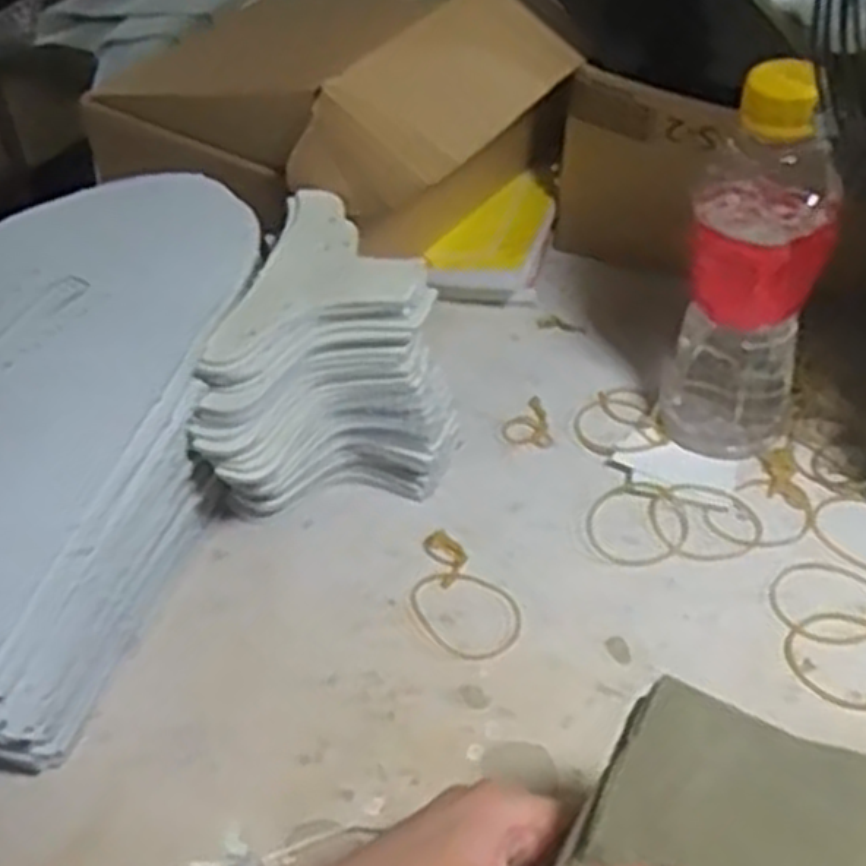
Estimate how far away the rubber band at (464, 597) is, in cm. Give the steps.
Endpoints: (422, 543), (517, 640)
Real span ≈ 6.0 cm
Span in the image = sqrt((517 - 422)^2 + (640 - 543)^2) = 136 px
Focal length ≈ 1100 px
Distance from the camera = focal length * real span / span in the image = 1100 * 6.0 / 136 = 48.5 cm
